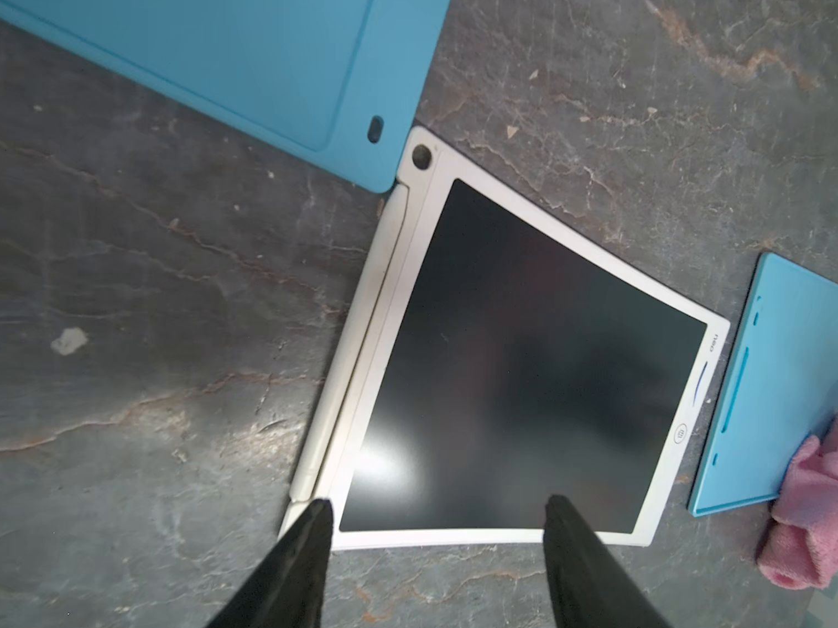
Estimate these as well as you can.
| required lateral move for the tablet at [521, 371] | Right. |
| required lateral move for the pink cloth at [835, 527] | Right. |
| remaining end effector advance to the pink cloth | 143 millimeters. |
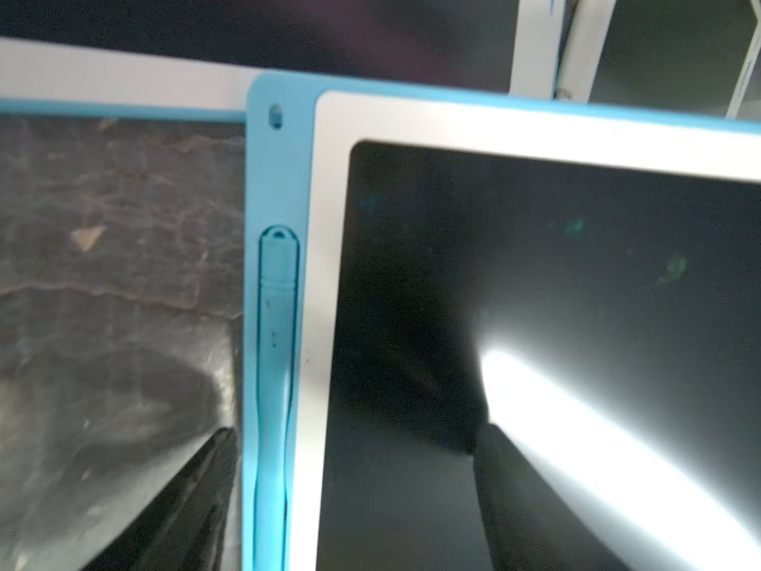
| required lateral move for the stylus | Left. |
| required lateral move for the tablet at [567, 273] | Right. |
| remaining end effector advance to the stylus | 14 millimeters. |
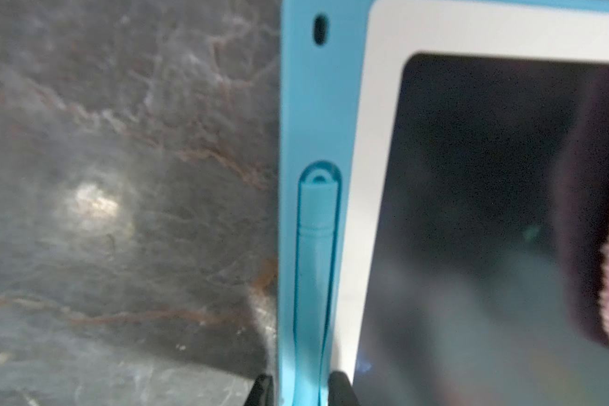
| required lateral move for the tablet | Right. |
| remaining end effector advance to the stylus at [317, 185] | 7 millimeters. |
